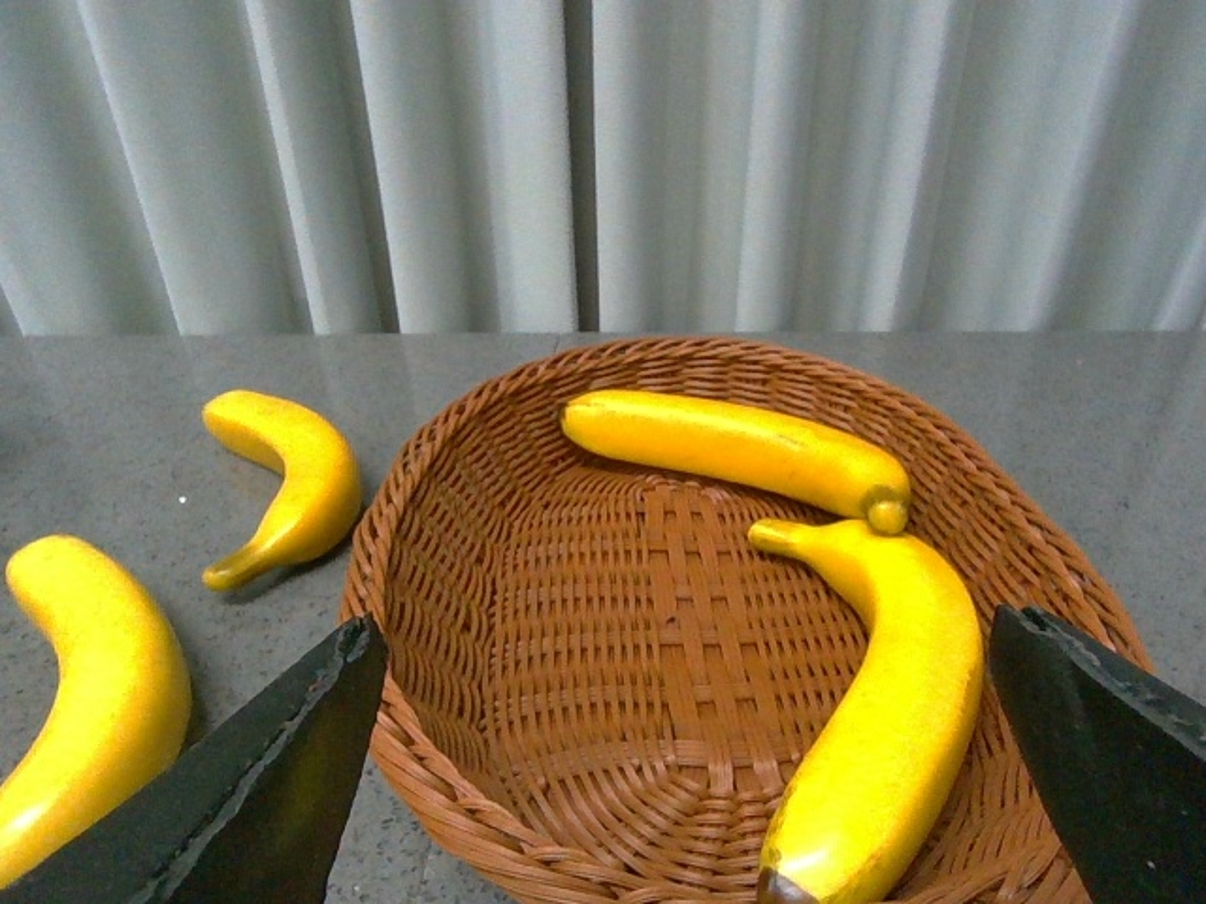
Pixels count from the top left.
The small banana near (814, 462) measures 37 mm across.
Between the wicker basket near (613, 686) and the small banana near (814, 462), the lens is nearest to the wicker basket.
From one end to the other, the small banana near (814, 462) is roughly 175 mm.
